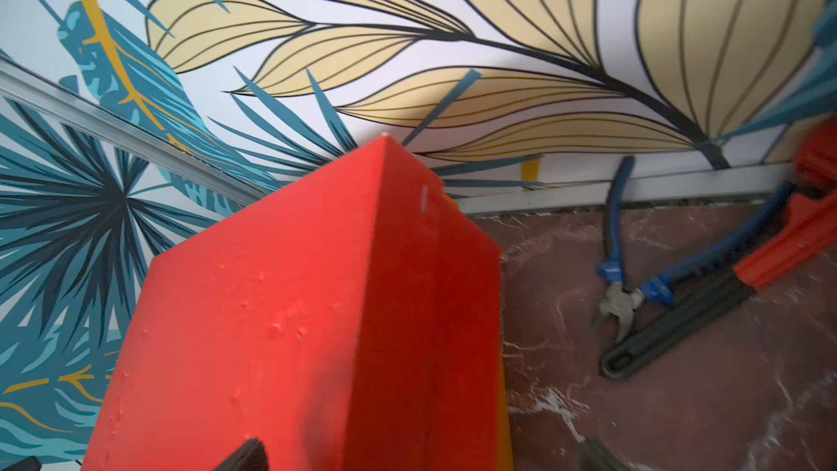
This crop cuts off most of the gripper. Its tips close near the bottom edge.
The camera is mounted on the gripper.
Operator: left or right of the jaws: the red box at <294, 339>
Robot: left
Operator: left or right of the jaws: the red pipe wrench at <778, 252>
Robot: right
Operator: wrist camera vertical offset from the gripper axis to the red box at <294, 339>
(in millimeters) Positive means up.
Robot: 5
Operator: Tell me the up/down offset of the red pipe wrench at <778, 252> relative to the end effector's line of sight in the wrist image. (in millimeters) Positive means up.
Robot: 9
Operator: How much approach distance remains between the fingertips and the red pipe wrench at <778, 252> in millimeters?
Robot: 129
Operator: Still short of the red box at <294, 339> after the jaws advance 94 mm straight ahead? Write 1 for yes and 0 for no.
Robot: 0
